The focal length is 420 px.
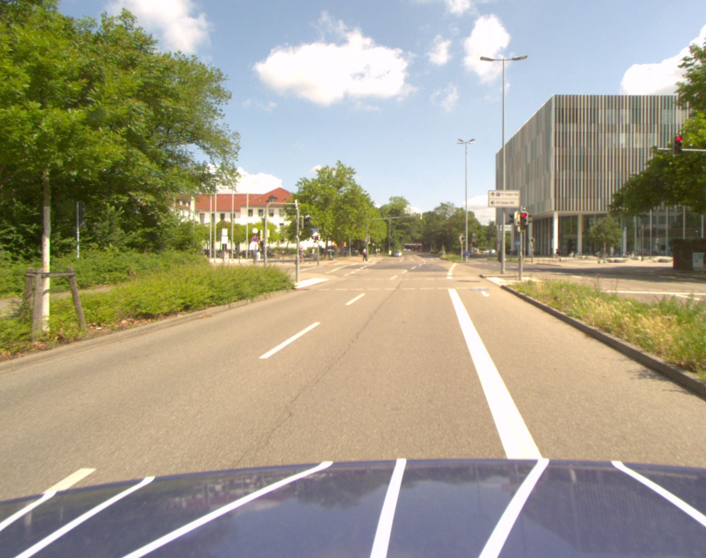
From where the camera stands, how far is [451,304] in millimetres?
11823

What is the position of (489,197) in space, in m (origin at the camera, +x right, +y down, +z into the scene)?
(7.74, -4.59, 22.46)

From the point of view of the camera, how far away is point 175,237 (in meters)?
22.8

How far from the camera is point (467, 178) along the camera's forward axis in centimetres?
4774

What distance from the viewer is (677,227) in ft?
199

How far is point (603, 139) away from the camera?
65741mm

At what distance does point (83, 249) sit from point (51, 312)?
10.4m

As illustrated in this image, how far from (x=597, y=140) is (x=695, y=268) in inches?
1864

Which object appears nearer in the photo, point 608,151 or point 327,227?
point 327,227

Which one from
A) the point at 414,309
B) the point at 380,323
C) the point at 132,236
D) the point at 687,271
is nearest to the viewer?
the point at 380,323

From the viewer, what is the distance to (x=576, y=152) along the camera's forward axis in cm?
6613

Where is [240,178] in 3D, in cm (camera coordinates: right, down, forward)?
(-861, -806, 3413)

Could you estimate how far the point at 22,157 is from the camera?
7279 mm

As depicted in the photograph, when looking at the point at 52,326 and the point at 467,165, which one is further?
the point at 467,165

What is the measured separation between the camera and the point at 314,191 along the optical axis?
168 feet

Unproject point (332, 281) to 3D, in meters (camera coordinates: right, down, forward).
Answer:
(-0.92, 0.10, 22.29)

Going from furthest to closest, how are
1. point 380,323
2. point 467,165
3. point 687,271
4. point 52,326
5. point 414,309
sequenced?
point 467,165 → point 687,271 → point 414,309 → point 380,323 → point 52,326

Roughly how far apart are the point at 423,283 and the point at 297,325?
10.9 m

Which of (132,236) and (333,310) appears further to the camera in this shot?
(132,236)

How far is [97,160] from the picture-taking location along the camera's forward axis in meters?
7.16

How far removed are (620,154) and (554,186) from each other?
12.6 metres

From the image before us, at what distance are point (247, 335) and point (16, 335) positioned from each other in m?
3.44

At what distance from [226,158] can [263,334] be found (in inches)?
989
